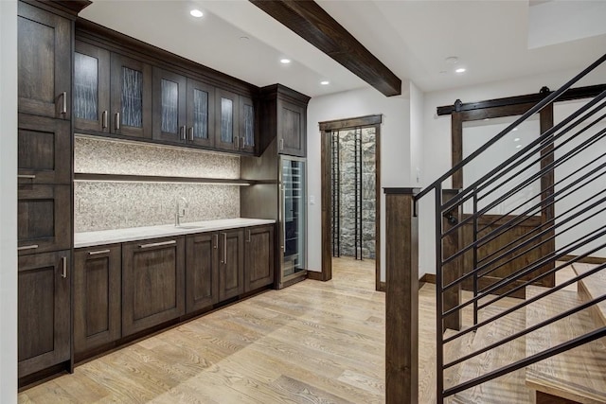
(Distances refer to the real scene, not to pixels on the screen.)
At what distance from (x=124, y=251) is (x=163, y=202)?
3.42 ft

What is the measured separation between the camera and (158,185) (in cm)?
365

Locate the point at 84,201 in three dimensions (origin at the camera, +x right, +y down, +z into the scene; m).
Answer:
(-1.93, -0.01, 3.03)

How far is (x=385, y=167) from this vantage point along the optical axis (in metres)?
4.30

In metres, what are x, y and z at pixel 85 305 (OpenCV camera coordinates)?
(-1.59, 0.76, 2.50)

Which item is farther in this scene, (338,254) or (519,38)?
(338,254)

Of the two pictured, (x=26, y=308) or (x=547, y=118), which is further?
(x=547, y=118)

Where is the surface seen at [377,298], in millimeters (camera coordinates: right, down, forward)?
(883, 1147, 4062)

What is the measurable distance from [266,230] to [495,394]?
2.90m

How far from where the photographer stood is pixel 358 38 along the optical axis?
117 inches

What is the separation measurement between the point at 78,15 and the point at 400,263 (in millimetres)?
2872

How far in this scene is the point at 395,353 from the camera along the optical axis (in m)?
1.76

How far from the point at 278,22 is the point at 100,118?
1641 mm

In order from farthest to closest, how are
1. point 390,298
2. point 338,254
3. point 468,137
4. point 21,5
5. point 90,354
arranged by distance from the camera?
1. point 338,254
2. point 468,137
3. point 90,354
4. point 21,5
5. point 390,298

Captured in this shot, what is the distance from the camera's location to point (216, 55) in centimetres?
331

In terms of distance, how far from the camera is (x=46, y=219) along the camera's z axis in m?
2.25

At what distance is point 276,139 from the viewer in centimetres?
435

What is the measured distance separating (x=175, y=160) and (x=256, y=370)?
2.44m

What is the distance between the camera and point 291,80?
412cm

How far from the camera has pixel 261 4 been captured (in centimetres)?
211

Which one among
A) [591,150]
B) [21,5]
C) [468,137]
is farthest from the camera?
[468,137]

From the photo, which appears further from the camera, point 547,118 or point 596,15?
point 547,118

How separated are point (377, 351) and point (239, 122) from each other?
293 centimetres
